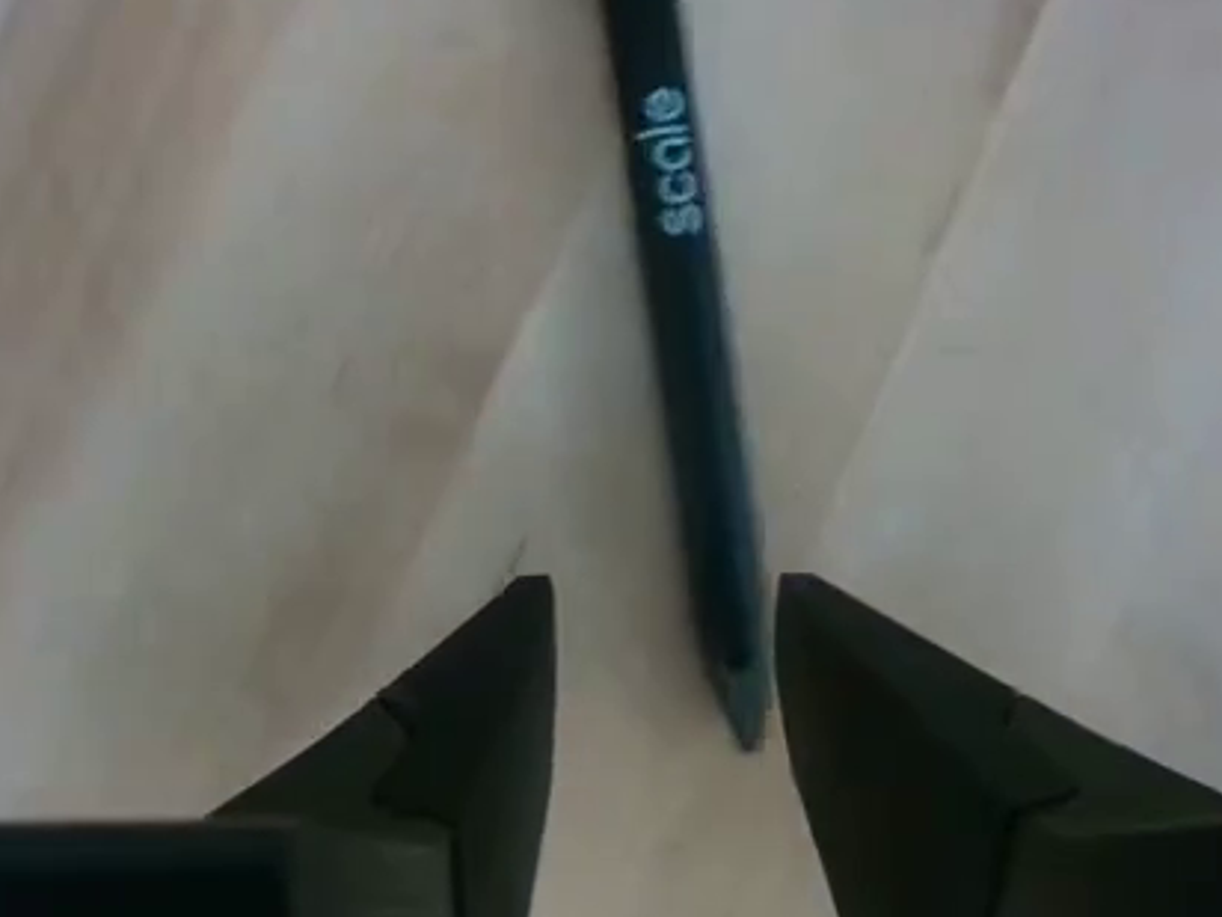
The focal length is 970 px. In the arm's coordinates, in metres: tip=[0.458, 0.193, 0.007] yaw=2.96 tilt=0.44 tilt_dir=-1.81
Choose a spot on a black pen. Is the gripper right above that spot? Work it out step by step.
Black pen: at (722, 538)
Where the gripper would land: (675, 617)
Gap right in the image ≈ 0.004 m
Gap up in the image ≈ 0.010 m
Image right, in the arm's axes = (cos(yaw), sin(yaw)) = (cos(2.96), sin(2.96)) = (-0.984, 0.181)
Image up, in the arm's axes = (-sin(yaw), cos(yaw)) = (-0.181, -0.984)
Move = gap right × image right + gap up × image up = 0.004 × (-0.984, 0.181) + 0.010 × (-0.181, -0.984) = (-0.006, -0.009) m
New position = tip + move = (0.458, 0.193) + (-0.006, -0.009) = (0.452, 0.184) m
Length of the move = √((-0.006)² + (-0.009)²) = 0.011 m
Lined up (within 0.02 m)? 0.011 < 0.02, so yes
